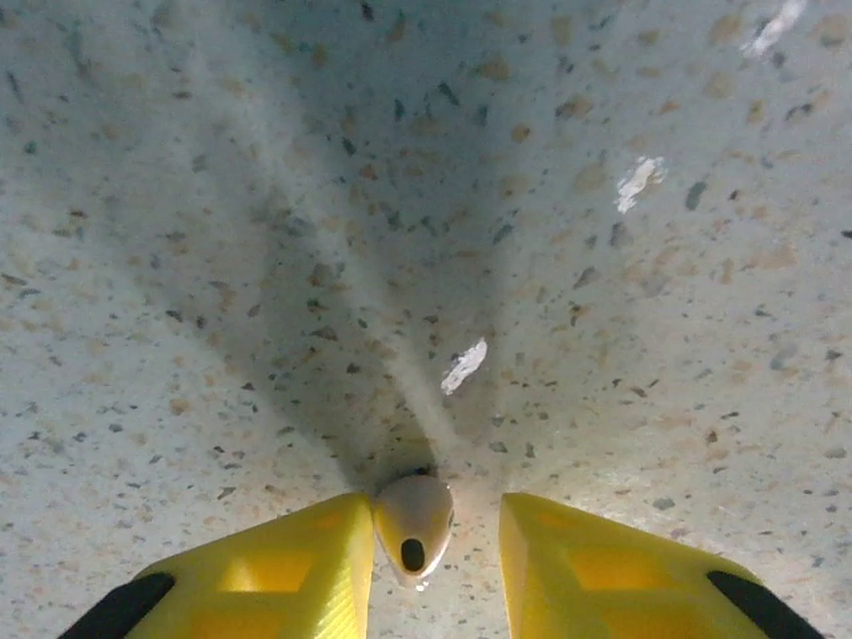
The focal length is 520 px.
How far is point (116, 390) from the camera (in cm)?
8.3
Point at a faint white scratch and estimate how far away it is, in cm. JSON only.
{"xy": [471, 358], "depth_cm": 7.5}
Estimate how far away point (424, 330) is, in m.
0.07
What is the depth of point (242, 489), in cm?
9.6
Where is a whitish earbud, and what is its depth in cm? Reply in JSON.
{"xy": [413, 511], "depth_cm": 8.4}
